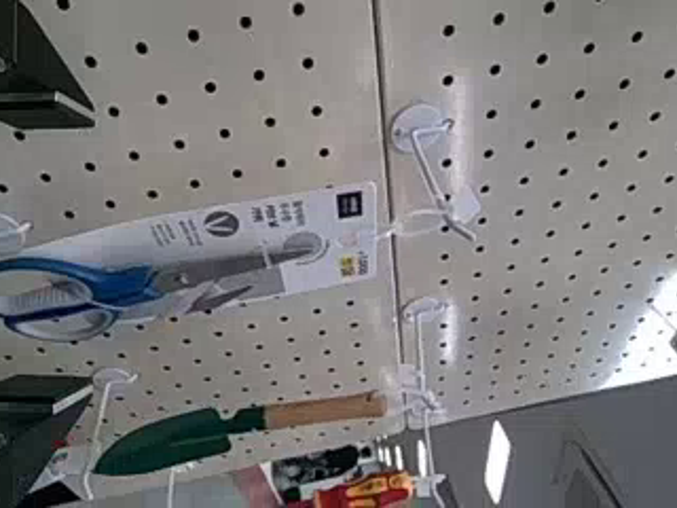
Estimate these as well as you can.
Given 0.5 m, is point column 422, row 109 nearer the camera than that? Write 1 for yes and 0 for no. 1
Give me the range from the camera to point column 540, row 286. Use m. 0.425
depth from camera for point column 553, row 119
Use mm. 318
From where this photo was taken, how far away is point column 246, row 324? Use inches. 15.2
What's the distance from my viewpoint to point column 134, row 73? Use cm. 24.4
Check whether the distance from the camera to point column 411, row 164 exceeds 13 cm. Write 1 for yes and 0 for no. 1
